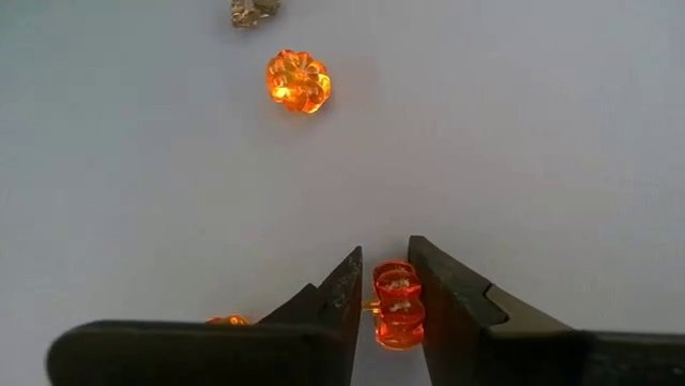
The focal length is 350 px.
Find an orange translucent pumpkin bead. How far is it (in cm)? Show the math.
Location: (298, 80)
Endpoints: (268, 62), (327, 98)
Size in the image = sqrt((327 - 268)**2 + (98 - 62)**2) = 69 px
Actual size ~ 2.3 cm
Depth = focal length * actual size / size in the image = 350 * 2.3 / 69 = 11.7 cm
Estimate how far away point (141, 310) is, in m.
0.11
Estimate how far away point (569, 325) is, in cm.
9.6
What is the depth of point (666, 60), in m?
0.12
